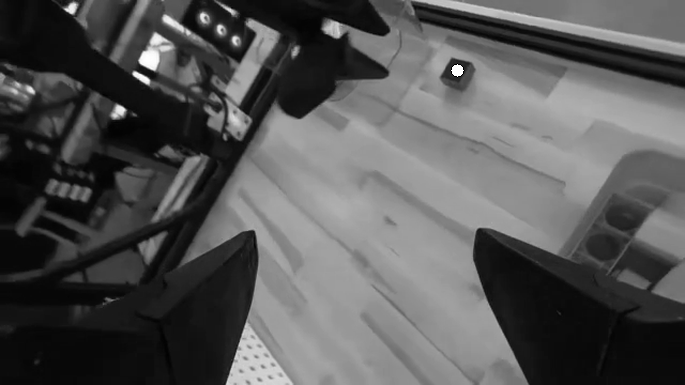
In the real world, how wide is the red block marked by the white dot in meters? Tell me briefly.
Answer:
I'd estimate 0.039 m.
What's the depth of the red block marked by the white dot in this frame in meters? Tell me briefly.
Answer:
0.452 m from the camera.
